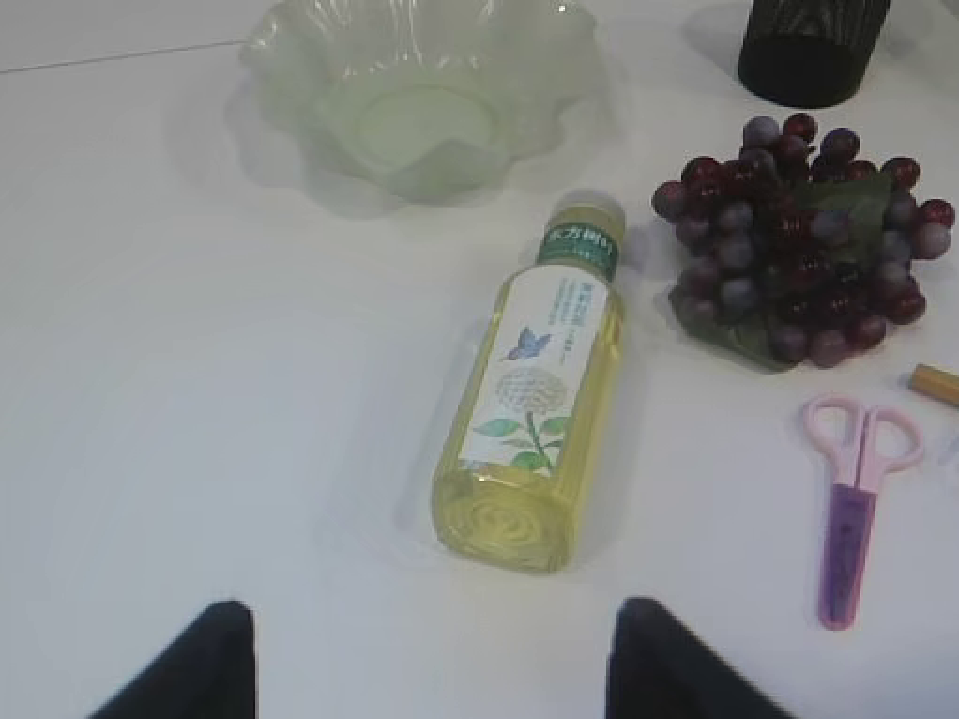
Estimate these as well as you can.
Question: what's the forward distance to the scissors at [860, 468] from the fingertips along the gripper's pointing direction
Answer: 285 millimeters forward.

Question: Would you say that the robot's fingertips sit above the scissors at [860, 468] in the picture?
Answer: No.

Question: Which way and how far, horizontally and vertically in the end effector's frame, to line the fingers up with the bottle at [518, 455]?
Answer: Go 37 millimeters right and 69 millimeters down.

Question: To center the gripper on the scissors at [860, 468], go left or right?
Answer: Easy: right.

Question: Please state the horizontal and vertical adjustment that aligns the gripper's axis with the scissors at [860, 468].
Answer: Go 198 millimeters right and 99 millimeters down.

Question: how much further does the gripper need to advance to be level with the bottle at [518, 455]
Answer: 229 millimeters or so.

